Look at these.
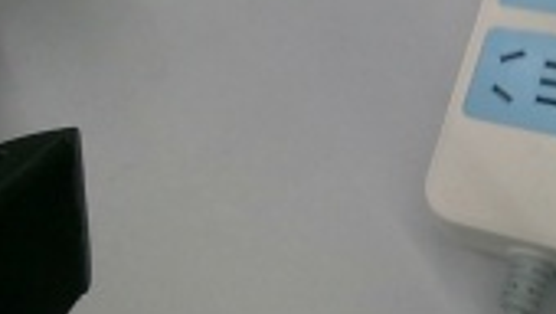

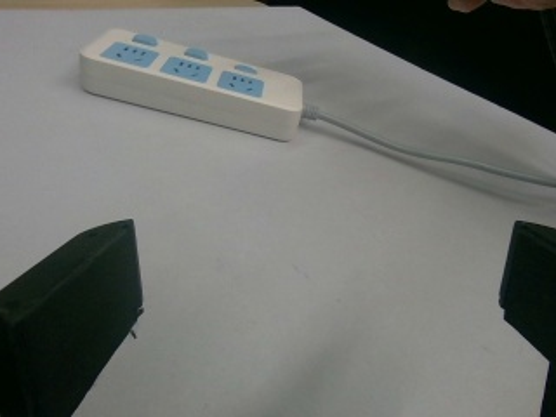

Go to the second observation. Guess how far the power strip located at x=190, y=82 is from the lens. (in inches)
around 10.8 inches
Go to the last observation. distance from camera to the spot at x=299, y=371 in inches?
around 6.5 inches
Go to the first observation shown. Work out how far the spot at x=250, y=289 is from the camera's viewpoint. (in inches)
around 9.9 inches
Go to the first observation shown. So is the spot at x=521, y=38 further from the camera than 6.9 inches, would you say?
yes
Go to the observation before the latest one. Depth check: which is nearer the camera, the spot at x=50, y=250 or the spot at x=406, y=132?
the spot at x=50, y=250
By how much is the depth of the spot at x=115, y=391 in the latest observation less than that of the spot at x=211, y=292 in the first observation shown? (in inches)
4.6 inches
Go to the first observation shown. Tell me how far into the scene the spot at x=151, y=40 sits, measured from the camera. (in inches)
around 12.4 inches
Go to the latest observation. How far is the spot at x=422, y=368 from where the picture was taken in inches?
around 7.2 inches
